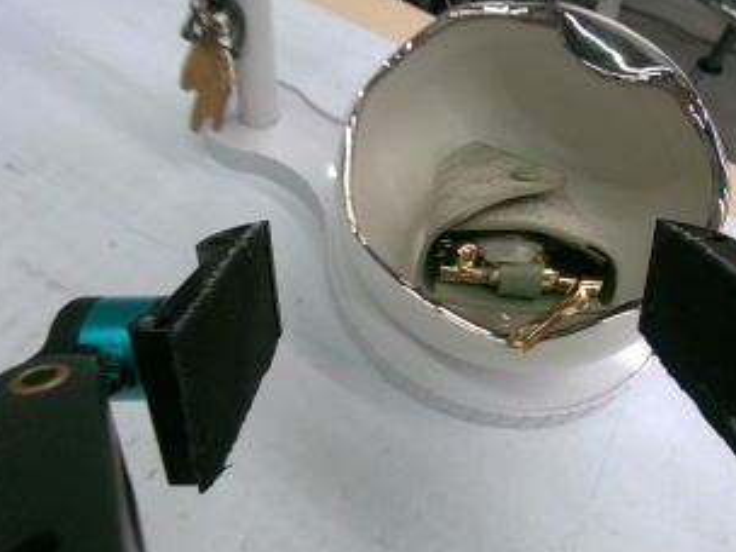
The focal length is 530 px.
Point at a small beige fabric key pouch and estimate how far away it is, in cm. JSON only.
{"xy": [507, 211], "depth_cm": 17.0}
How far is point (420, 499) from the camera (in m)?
0.20
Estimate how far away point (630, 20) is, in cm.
163.8
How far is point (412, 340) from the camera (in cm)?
21.9
